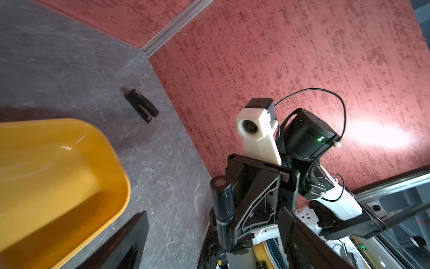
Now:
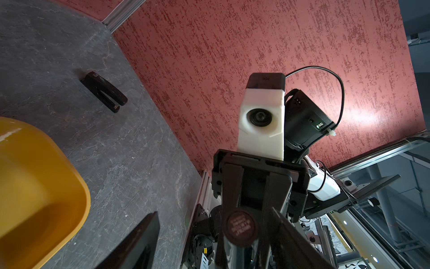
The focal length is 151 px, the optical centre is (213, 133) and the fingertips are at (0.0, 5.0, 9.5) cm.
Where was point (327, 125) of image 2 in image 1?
[329, 138]
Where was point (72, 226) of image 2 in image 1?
[114, 212]
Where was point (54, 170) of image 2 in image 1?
[106, 165]
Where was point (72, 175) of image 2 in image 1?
[119, 170]
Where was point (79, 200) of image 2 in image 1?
[122, 191]
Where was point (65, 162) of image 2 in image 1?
[115, 159]
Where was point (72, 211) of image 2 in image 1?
[115, 199]
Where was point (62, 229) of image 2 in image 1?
[107, 214]
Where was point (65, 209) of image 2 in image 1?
[110, 198]
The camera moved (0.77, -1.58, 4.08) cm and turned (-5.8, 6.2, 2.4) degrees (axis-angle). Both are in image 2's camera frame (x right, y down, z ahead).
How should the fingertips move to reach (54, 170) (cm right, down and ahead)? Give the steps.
In image 1: (106, 165)
Lens distortion: small
With the camera's turn undone = (106, 165) rotated by (5.8, -6.2, -2.4) degrees = (83, 156)
Disparity in x = 83 − 54 = 29 px
Pixels from centre = 83 − 213 = -130 px
Depth = (focal length × move right − pixels from centre × move ahead) ÷ disparity = (151 × 0.77 − (-130) × 4.08) ÷ 29 = (116.27 − (-530.4)) ÷ 29 = 646.67 ÷ 29 = 22.3 cm
Right of the camera ≈ -23.5 cm
Down from the camera ≈ 5.2 cm
From the fingertips = (right, down, depth) − fingertips = (-23.5, 5.2, 22.3) − (0.0, 5.0, 9.5) = (-23.5, 0.2, 12.8) cm
Between the fingers? no
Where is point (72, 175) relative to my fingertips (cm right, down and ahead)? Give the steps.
In image 1: (119, 170)
Lens distortion: small
With the camera's turn undone = (119, 170) rotated by (5.8, -6.2, -2.4) degrees = (98, 161)
Disparity in x = 98 − 72 = 26 px
Pixels from centre = 98 − 213 = -115 px
Depth = (focal length × move right − pixels from centre × move ahead) ÷ disparity = (151 × 0.77 − (-115) × 4.08) ÷ 26 = (116.27 − (-469.2)) ÷ 26 = 585.47 ÷ 26 = 22.5 cm
Right of the camera ≈ -21.1 cm
Down from the camera ≈ 5.9 cm
From the fingertips = (right, down, depth) − fingertips = (-21.1, 5.9, 22.5) − (0.0, 5.0, 9.5) = (-21.1, 0.9, 13.0) cm
Between the fingers? no
